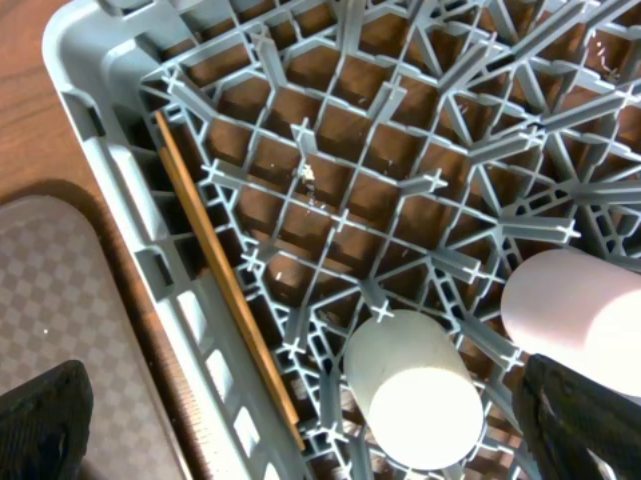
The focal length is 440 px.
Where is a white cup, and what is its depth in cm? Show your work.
Position in the image: (417, 399)
Opposite edges: (364, 415), (464, 365)
Apparent span = sqrt((464 - 364)**2 + (415 - 365)**2) = 112 px
True span ~ 6.0 cm
Distance from the camera = focal length * true span / apparent span = 440 * 6.0 / 112 = 23.6 cm
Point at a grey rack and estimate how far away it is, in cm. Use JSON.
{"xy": [574, 188], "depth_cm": 29.3}
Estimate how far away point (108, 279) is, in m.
0.34
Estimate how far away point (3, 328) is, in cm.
34.5
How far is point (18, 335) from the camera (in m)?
0.34
